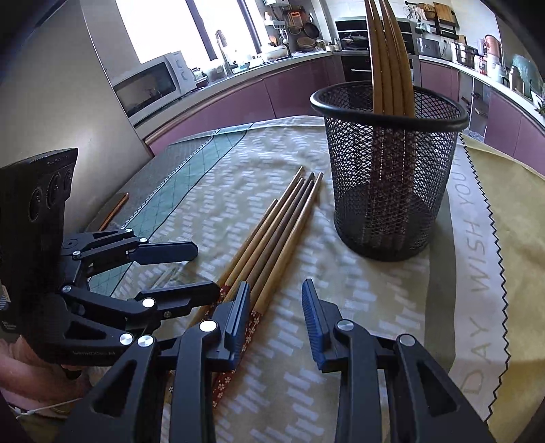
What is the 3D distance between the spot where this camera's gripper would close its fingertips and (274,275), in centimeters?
1.4

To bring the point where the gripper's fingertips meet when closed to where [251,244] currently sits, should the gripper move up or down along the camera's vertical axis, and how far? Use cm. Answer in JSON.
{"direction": "up", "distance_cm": 3.0}

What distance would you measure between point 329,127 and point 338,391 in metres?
0.14

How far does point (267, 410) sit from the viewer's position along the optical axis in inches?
3.41

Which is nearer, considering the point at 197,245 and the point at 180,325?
the point at 180,325

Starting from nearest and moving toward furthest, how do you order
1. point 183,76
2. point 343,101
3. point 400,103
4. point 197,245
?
point 400,103 → point 343,101 → point 197,245 → point 183,76

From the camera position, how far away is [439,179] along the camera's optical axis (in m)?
0.08

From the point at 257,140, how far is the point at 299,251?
219 millimetres

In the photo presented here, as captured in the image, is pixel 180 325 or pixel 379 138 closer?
pixel 379 138

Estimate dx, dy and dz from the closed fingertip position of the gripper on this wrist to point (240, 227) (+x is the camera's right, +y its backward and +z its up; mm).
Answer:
(-31, -58, 44)

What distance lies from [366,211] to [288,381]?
0.10 m

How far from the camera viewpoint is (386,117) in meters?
0.06

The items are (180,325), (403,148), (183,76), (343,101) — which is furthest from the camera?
(183,76)

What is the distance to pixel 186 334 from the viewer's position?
71 millimetres

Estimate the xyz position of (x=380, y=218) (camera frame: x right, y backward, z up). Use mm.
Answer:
(60, -106, 10)

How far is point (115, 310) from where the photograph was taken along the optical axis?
0.272ft

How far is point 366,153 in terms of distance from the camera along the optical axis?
8.2 centimetres

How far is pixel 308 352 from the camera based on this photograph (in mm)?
105

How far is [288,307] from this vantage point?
0.415ft

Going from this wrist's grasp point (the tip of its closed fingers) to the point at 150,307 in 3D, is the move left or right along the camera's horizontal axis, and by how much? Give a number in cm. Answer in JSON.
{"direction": "left", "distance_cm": 6.8}

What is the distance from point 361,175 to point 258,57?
82.05 inches

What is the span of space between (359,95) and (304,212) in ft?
0.34

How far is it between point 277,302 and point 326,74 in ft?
7.32

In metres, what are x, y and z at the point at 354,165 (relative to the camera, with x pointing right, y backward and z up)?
(0.040, -0.094, 0.035)

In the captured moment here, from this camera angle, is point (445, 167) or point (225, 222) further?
point (225, 222)

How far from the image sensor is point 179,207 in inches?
9.44

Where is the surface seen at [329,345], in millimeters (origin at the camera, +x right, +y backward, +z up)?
(22, -71, -42)
